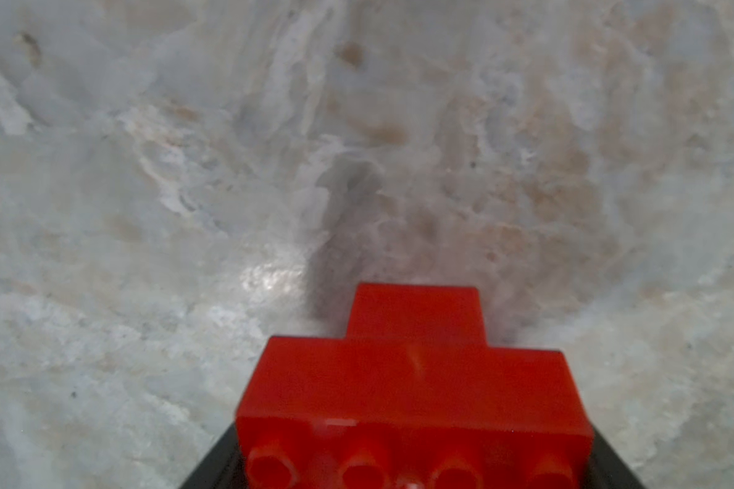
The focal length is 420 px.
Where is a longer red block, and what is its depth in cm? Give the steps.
Location: (406, 431)
Endpoints: (238, 410), (591, 429)
Size in pixels = sqrt((591 - 238)^2 + (429 - 410)^2) = 354 px
Real size ≈ 6.1 cm
Depth = focal length * real size / size in pixels = 420 * 6.1 / 354 = 7.2 cm
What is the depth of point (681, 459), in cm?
13.0
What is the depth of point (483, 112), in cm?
9.1
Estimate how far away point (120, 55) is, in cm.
8.9
